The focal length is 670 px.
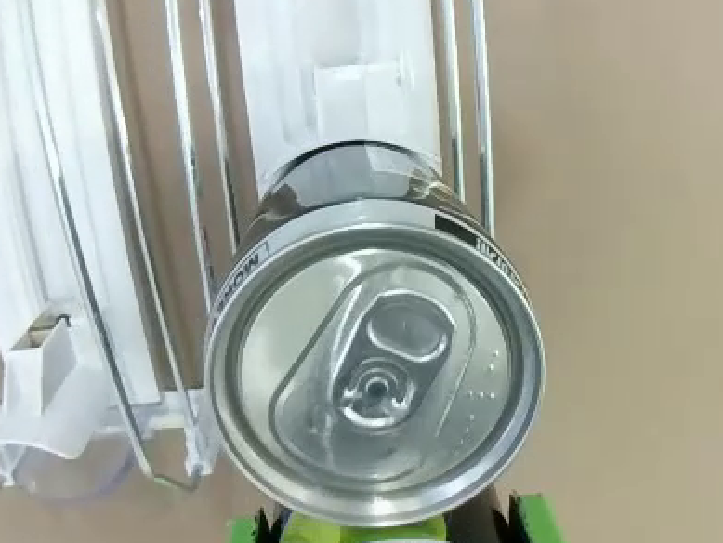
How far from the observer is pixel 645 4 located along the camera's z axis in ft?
0.735

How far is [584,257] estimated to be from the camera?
255 mm

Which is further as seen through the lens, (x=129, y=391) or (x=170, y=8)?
(x=129, y=391)

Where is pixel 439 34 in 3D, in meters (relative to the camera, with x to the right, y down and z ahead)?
(0.027, -0.084, 0.226)

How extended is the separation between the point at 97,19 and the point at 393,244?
17.4 cm

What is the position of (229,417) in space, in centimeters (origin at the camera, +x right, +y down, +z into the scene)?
(-2.2, 2.4, 10.7)

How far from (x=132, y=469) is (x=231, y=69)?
0.175 meters

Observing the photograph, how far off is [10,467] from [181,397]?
76mm

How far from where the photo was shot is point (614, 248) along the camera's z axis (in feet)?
0.833

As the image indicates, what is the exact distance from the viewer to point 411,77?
226 mm

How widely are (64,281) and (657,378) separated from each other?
25.0 cm

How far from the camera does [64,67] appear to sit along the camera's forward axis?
219 mm

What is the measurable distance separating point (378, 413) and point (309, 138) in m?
0.144

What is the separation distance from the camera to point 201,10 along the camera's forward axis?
21.8 centimetres

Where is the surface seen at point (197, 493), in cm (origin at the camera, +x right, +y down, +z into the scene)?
(-7.4, 9.8, 28.2)

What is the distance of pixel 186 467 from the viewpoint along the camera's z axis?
0.905 ft

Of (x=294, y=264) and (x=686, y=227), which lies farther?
(x=686, y=227)

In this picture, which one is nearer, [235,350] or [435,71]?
[235,350]

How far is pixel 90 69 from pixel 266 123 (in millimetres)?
67

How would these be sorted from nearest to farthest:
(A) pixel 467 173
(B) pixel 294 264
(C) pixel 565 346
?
(B) pixel 294 264
(A) pixel 467 173
(C) pixel 565 346

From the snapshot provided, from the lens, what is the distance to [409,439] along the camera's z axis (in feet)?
0.357

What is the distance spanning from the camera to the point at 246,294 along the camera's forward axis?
0.336 feet

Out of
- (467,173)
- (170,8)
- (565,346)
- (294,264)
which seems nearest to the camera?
(294,264)
